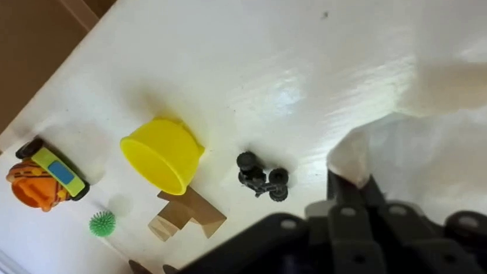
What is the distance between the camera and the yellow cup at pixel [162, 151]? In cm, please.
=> Depth: 30.1 centimetres.
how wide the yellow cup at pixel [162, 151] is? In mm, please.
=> That'd be about 53 millimetres.
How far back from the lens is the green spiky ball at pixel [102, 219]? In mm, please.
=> Maybe 657 millimetres.
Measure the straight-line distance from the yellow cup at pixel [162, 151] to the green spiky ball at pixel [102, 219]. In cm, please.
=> Somewhere around 41.7 centimetres.
